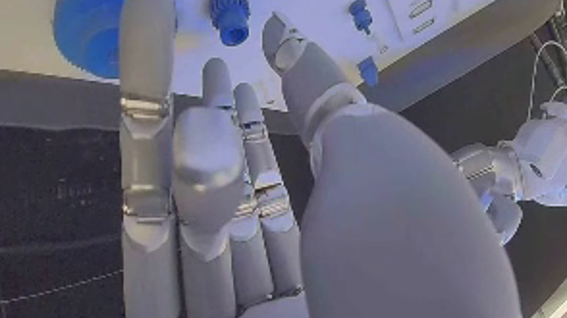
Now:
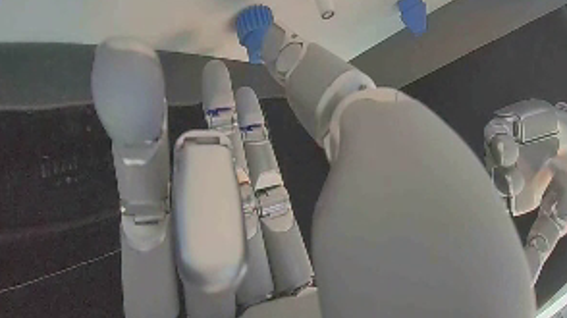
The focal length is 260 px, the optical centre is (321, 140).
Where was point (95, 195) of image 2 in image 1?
[105, 218]
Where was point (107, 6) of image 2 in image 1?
[190, 73]
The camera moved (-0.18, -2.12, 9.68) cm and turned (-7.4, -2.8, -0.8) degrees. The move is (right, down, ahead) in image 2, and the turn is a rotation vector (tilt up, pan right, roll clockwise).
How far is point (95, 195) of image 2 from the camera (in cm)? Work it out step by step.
In image 1: (105, 218)
Lens distortion: too large to triangulate
Estimated depth ≈ 46.4 cm
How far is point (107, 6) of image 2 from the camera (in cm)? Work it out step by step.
In image 1: (190, 73)
Lens distortion: too large to triangulate
Estimated depth ≈ 7.9 cm
